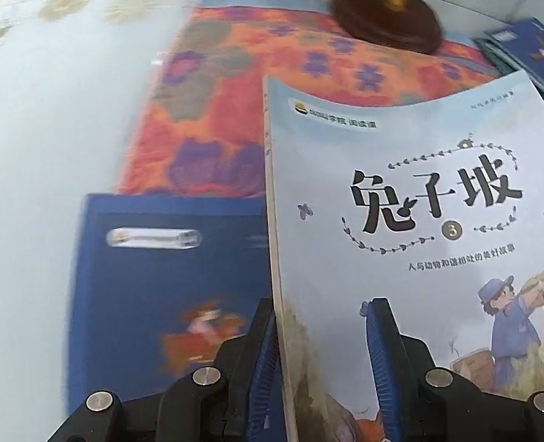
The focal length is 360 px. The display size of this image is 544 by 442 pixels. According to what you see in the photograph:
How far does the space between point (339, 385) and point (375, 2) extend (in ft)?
1.290

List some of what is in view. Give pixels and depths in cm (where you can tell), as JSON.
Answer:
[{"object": "dark-blue flat book", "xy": [162, 295], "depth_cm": 20.1}, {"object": "smooth white tabletop", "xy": [4, 178]}]

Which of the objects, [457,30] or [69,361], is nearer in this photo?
[69,361]

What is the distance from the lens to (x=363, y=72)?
0.294 metres

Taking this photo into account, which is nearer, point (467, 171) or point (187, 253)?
point (467, 171)

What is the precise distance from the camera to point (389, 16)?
0.335 meters

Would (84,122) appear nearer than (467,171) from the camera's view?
No

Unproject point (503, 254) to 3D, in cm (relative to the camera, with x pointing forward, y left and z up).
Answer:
(12.8, -9.6, -1.5)

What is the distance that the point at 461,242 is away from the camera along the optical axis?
0.445 ft

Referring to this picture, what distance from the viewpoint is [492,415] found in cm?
5.6

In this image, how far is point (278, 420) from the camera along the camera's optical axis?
171 millimetres

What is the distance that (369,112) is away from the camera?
17.1 cm

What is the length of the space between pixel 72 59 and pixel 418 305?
1.243 ft

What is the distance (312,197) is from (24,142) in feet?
0.908

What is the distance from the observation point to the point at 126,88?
0.290 m

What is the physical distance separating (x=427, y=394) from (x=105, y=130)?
288 mm

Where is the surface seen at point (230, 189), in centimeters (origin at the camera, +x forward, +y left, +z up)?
(24.6, 2.9, 2.2)

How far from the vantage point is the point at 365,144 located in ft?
0.522
